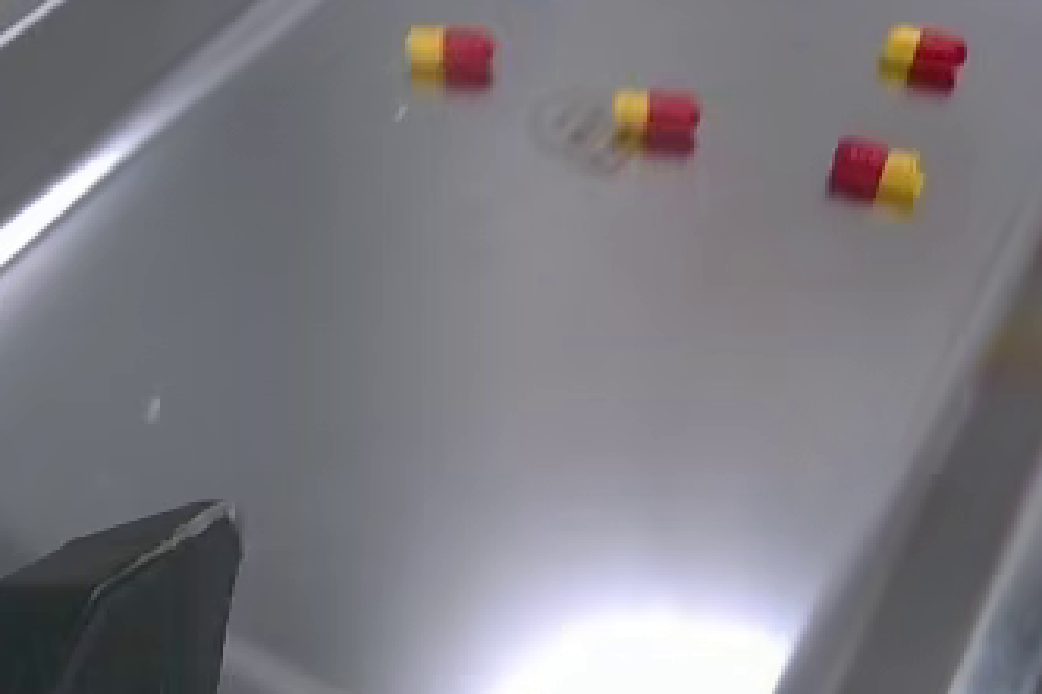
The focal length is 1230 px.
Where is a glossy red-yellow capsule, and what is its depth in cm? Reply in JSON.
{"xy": [453, 54], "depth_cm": 25.0}
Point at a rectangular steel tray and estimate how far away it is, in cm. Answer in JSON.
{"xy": [670, 488], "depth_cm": 19.4}
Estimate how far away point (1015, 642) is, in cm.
15.6
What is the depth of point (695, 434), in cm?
20.0
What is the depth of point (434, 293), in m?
0.21
